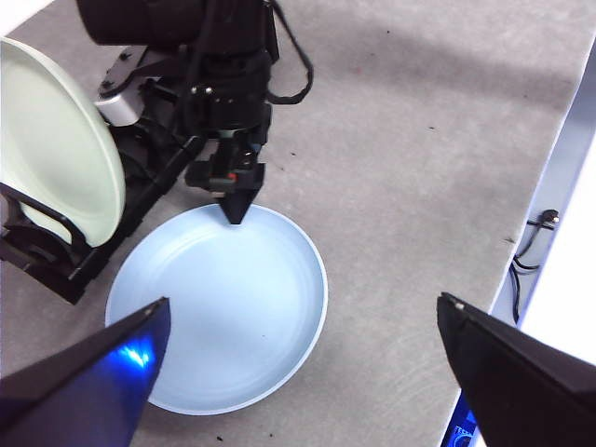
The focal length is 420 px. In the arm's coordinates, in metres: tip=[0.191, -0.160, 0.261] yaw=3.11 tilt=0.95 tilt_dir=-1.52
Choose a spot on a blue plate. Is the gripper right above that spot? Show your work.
Blue plate: at (219, 307)
Going straight down, the gripper lands at: (341, 430)
Offset right in the image ≈ -0.110 m
Offset up in the image ≈ 0.107 m
Image right, in the arm's axes = (cos(yaw), sin(yaw)) = (cos(3.11), sin(3.11)) = (-1.000, 0.032)
Image up, in the arm's axes = (-sin(yaw), cos(yaw)) = (-0.032, -1.000)
Move = offset right × image right + offset up × image up = -0.110 × (-1.000, 0.032) + 0.107 × (-0.032, -1.000) = (0.107, -0.111) m
New position = tip + move = (0.191, -0.160) + (0.107, -0.111) = (0.298, -0.271) m
Distance to move = √(0.107² + (-0.111)²) = 0.154 m
Lined up (within 0.02 m)? 0.154 ≥ 0.02, so no
